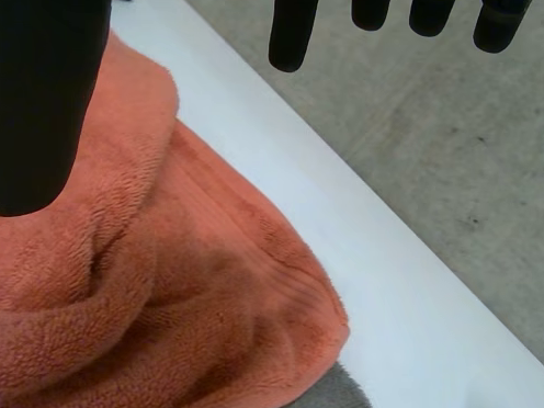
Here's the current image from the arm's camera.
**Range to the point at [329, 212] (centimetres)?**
I'd estimate 50.4 centimetres.

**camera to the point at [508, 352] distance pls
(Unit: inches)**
The point at [508, 352] sits about 20.9 inches away.

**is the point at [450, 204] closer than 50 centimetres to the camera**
nope

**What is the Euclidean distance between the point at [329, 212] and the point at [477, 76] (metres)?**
~0.302 metres

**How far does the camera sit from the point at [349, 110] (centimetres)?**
70.1 centimetres.

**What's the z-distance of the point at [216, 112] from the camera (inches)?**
Close to 20.8 inches.

